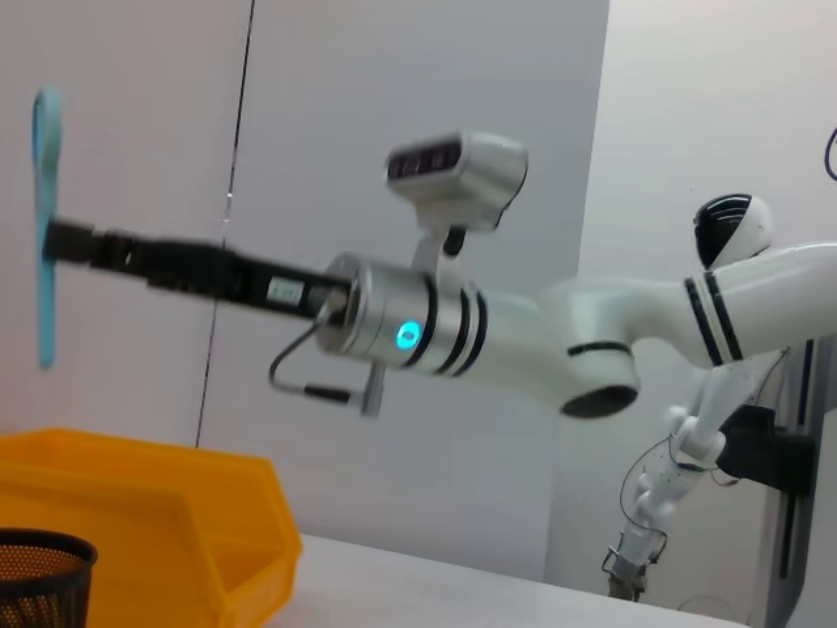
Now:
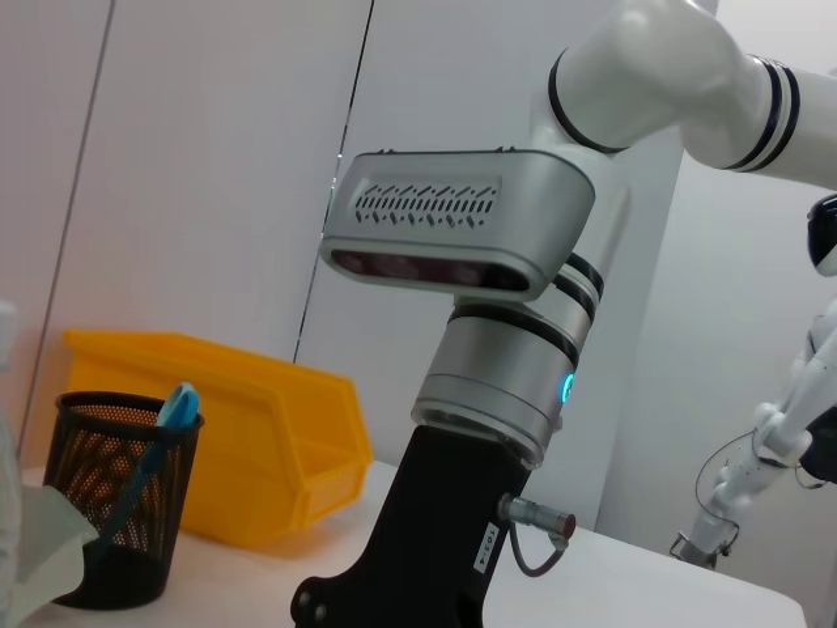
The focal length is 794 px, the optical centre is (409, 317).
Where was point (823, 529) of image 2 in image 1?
[742, 524]
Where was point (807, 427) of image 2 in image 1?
[720, 428]
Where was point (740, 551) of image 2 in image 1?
[669, 557]
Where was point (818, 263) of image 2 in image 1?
[708, 266]
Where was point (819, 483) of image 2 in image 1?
[734, 480]
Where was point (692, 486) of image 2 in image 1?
[617, 499]
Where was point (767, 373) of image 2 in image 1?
[672, 377]
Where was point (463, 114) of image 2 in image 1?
[359, 152]
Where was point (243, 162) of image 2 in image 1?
[121, 224]
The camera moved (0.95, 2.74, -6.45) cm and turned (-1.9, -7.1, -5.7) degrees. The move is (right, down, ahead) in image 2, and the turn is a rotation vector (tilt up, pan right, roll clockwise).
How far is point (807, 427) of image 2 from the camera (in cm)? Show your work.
Same point in image 1: (720, 428)
Lens distortion: small
With the camera's turn undone = (720, 428) rotated by (1.9, 7.1, 5.7) degrees = (826, 444)
Shift in x = 826 − 807 = 19 px
Pixels from centre = 826 − 409 = 417 px
Depth = (focal length × move right − pixels from centre × move ahead) ÷ shift = (794 × 0.95 − 417 × (-6.45)) ÷ 19 = (754.3 − (-2689.65)) ÷ 19 = 3443.95 ÷ 19 = 181.3 cm
